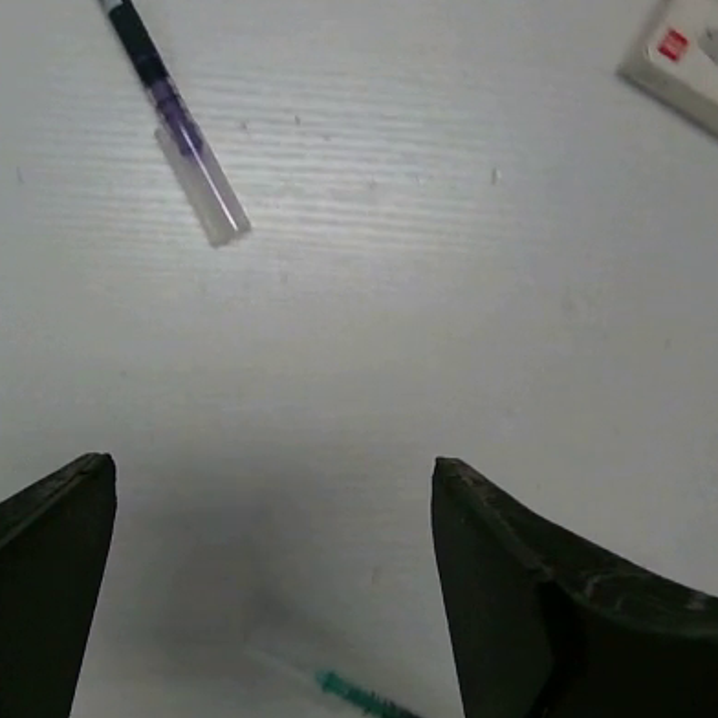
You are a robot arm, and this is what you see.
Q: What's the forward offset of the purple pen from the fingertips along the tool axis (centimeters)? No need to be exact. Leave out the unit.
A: 14
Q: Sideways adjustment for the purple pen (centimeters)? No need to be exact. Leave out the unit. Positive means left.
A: 3
